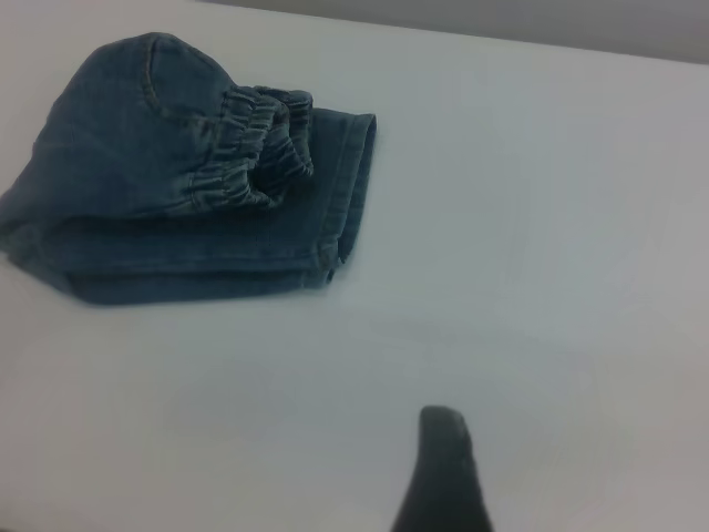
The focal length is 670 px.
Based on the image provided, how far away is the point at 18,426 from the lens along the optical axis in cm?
47.9

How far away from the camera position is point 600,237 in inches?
22.53

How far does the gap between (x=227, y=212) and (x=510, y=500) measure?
0.969ft

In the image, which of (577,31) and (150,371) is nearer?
(150,371)

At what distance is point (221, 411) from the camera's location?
484 millimetres

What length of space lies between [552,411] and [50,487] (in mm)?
348

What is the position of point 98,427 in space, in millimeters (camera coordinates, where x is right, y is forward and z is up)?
(-176, 478, -110)

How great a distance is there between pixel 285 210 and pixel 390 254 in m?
0.095

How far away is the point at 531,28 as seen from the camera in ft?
2.578

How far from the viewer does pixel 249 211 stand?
1.768ft

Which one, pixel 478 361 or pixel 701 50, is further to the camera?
pixel 701 50

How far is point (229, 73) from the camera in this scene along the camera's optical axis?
2.316 ft

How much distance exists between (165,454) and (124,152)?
0.243m

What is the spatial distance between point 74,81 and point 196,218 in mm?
179

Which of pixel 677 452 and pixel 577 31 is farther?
pixel 577 31

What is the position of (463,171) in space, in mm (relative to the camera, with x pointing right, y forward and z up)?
(105, 619, 92)

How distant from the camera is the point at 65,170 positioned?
0.538 meters

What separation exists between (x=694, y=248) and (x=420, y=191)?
23.2cm

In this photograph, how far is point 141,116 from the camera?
0.559 meters

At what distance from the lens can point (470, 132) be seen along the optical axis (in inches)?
25.57

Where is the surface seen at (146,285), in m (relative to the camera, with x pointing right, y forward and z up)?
(-0.158, 0.531, -0.011)
